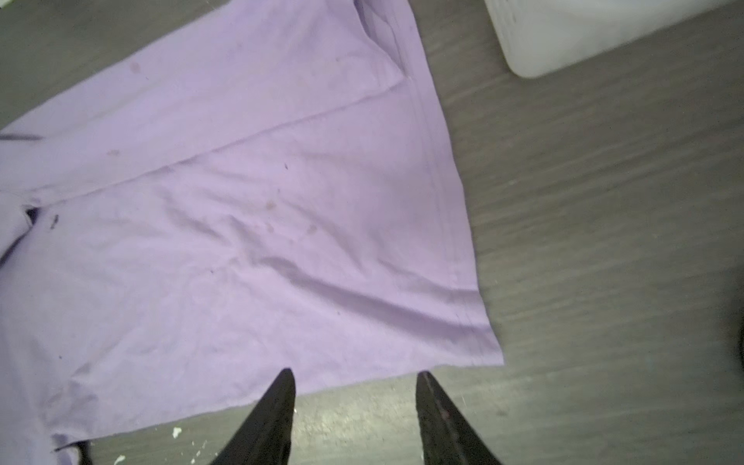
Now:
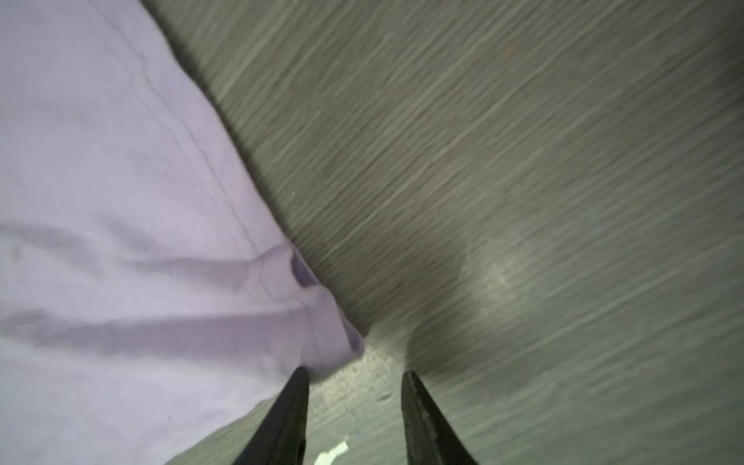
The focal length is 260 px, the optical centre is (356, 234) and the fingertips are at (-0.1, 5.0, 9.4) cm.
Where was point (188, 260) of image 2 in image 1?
[416, 274]
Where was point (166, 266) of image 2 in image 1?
[405, 273]
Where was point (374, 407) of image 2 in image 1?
[493, 418]
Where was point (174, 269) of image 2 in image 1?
[410, 276]
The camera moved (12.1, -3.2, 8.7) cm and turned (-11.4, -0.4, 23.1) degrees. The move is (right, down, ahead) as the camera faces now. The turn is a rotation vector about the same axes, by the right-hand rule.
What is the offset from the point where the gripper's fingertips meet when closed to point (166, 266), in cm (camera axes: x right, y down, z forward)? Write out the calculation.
In image 1: (405, 273)
Lens distortion: small
With the camera's turn undone = (405, 273) rotated by (11.4, 0.4, -23.1) degrees = (408, 200)
Shift in x = 408 - 166 = 242 px
Pixels from centre = 408 - 356 = 52 px
Depth = (focal length × move right - pixels from centre × move ahead) / shift = (260 × 12.1 - 52 × 8.7) / 242 = (3146 - 452.4) / 242 = 2693.6 / 242 = 11.1 cm
Right of the camera = (x - centre x) × depth / focal length = (166 - 356) × 11.1 / 260 = -8.1 cm
Down from the camera = (y - centre y) × depth / focal length = (266 - 234) × 11.1 / 260 = 1.4 cm
Offset = (right, down, depth) - fingertips = (-8.1, 1.4, 11.1) - (-0.1, 5.0, 9.4) = (-8.0, -3.6, 1.7) cm
Between the fingers? no
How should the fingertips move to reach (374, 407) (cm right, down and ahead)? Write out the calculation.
In image 1: (493, 418)
Lens distortion: small
With the camera's turn undone = (493, 418) rotated by (11.4, 0.4, -23.1) degrees = (530, 291)
Shift in x = 530 - 374 = 156 px
Pixels from centre = 530 - 356 = 174 px
Depth = (focal length × move right - pixels from centre × move ahead) / shift = (260 × 12.1 - 174 × 8.7) / 156 = (3146 - 1513.8) / 156 = 1632.2 / 156 = 10.5 cm
Right of the camera ≈ 0.7 cm
Down from the camera ≈ 6.5 cm
Offset = (right, down, depth) - fingertips = (0.7, 6.5, 10.5) - (-0.1, 5.0, 9.4) = (0.8, 1.5, 1.1) cm
Between the fingers? no
